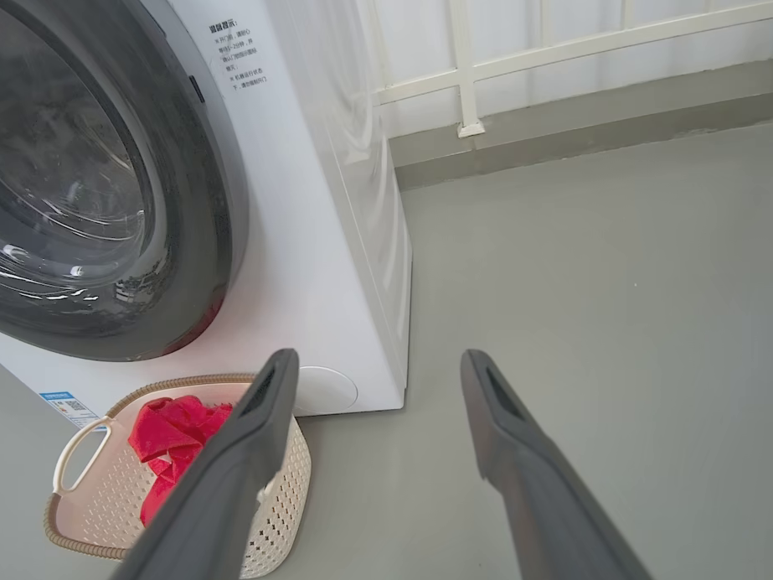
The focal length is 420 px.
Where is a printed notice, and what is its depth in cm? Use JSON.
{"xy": [234, 42], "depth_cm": 30.8}
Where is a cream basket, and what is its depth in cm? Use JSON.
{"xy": [93, 526], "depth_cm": 51.1}
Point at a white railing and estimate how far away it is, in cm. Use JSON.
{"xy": [465, 74], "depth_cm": 110.5}
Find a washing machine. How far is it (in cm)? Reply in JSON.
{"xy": [111, 166], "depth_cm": 42.8}
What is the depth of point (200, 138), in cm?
32.3
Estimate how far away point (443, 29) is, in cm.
106.6
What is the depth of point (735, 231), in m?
0.717
